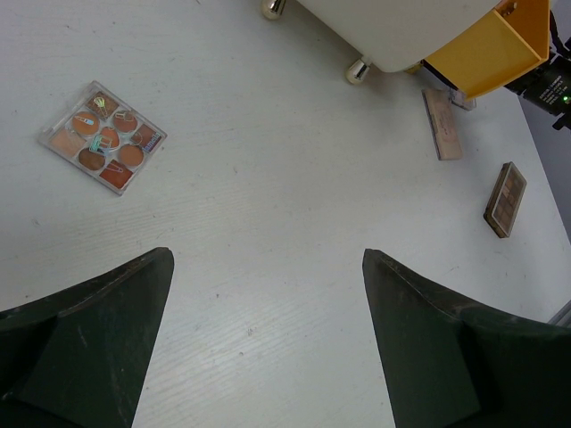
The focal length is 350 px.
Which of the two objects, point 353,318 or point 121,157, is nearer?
point 121,157

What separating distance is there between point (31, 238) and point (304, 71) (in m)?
0.32

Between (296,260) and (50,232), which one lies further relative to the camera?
(296,260)

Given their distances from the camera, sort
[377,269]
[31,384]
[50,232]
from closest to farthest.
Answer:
[31,384] < [377,269] < [50,232]

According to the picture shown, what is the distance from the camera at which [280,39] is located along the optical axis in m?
0.39

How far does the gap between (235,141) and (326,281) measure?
0.17 metres

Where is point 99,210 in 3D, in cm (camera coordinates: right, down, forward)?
(-14.0, -0.5, 27.3)

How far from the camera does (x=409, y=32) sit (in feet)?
1.03

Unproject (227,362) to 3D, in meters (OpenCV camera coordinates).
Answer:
(-0.044, 0.125, 0.300)

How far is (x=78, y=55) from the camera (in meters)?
0.29

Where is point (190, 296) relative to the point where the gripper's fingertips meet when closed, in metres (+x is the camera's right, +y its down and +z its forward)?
(-0.069, 0.050, 0.146)

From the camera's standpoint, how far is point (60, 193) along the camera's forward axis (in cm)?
26.2

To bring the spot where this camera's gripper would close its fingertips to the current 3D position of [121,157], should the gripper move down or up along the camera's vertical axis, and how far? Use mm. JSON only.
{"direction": "up", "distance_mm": 66}

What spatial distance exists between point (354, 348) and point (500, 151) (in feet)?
1.44

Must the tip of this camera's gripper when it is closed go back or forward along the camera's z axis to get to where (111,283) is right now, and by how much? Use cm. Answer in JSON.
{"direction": "back", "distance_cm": 4.8}

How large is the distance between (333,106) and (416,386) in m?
0.37

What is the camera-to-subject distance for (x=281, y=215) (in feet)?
1.16

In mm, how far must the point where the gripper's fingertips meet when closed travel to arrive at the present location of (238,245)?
178

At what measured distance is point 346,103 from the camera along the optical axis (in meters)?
0.42

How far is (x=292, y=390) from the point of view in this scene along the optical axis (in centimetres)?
32.4

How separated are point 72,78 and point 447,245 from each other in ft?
1.52

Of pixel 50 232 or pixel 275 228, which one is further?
pixel 275 228

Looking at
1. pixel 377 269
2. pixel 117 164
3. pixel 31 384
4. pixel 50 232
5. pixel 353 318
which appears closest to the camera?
pixel 31 384

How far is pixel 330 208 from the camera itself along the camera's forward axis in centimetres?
38.4

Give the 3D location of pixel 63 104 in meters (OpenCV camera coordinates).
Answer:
(-0.169, -0.089, 0.273)

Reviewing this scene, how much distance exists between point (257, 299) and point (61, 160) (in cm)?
19.7

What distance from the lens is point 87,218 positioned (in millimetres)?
268
